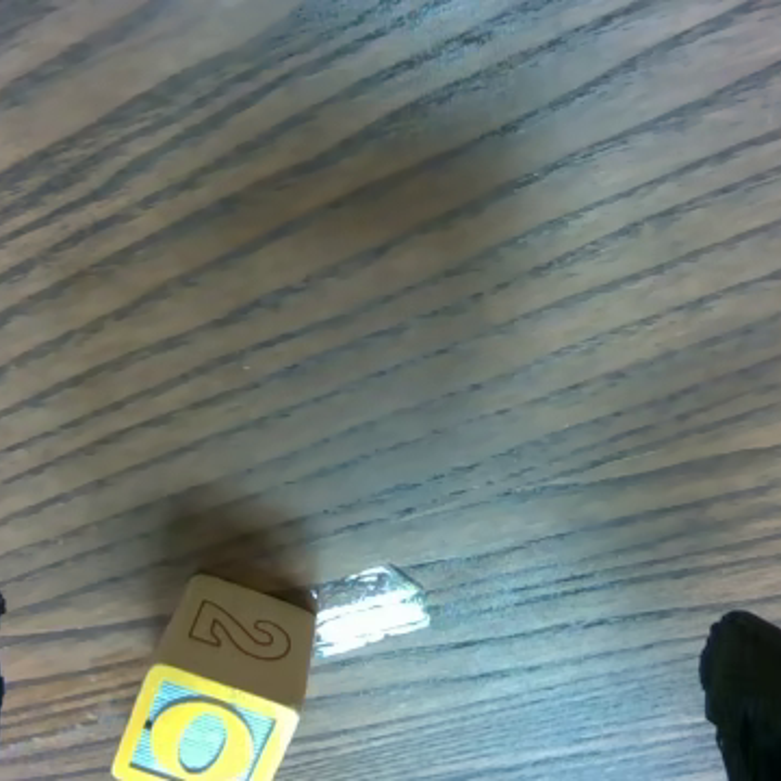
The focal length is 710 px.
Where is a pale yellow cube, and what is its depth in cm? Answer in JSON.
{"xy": [213, 719], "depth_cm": 13.2}
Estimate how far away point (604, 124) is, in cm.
12.3
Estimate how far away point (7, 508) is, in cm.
15.3
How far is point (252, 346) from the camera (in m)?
0.139
